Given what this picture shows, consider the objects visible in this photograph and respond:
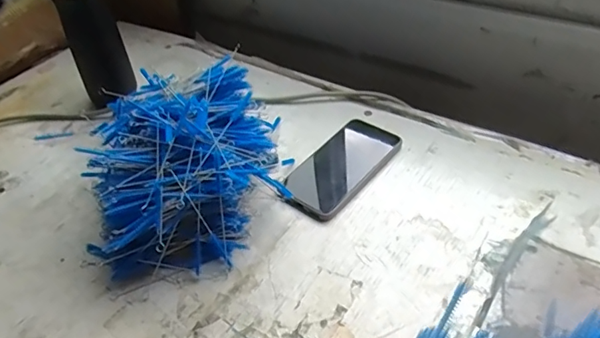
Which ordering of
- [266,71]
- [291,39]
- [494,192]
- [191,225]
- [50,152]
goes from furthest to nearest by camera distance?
1. [291,39]
2. [266,71]
3. [50,152]
4. [494,192]
5. [191,225]

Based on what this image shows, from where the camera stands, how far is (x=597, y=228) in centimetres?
53.3

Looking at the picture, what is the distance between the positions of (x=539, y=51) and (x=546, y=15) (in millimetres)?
51

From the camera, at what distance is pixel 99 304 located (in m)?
0.498

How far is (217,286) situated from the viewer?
19.81 inches

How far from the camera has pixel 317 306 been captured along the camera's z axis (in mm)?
483

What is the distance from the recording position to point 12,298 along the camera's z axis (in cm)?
51.1

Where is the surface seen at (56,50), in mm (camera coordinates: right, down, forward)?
(-468, -227, 939)

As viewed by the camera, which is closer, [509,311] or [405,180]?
[509,311]

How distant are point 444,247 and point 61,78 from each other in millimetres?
693

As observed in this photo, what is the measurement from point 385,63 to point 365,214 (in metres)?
0.359

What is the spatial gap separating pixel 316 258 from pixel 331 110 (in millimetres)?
256

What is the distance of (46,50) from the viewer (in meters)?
0.921

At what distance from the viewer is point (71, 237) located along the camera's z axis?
1.844ft

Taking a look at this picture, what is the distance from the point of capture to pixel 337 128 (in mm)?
665

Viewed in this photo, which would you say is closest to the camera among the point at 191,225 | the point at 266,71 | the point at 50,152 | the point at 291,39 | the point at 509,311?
the point at 509,311

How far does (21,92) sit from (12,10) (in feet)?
0.561

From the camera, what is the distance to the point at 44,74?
0.882m

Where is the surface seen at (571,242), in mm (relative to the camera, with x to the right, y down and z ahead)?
(275, 74, 520)

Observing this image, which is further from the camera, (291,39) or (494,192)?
(291,39)

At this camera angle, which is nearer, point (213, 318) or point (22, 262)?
point (213, 318)

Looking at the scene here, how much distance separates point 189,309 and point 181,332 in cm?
2.3

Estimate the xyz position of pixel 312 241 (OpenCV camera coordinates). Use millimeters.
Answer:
(13, 77, 542)
